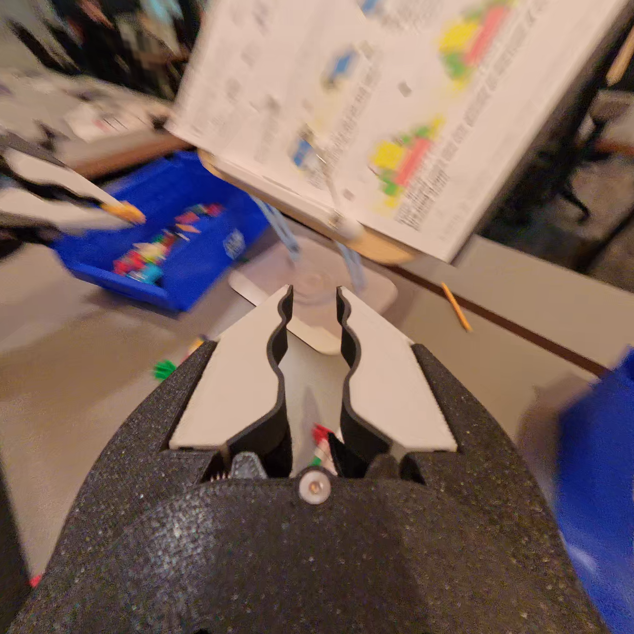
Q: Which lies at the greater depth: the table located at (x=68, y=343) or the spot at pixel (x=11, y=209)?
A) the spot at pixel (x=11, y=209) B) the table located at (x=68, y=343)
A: B)
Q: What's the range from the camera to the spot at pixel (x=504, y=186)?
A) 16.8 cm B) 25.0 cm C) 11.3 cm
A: A)
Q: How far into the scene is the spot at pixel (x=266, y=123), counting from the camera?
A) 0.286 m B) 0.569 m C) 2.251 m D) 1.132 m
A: A)
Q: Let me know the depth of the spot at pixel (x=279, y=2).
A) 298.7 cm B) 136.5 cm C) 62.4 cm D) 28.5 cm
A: D)
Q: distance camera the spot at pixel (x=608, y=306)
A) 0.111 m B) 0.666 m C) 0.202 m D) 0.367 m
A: D)
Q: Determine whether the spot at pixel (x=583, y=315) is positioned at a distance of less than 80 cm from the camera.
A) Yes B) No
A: A)
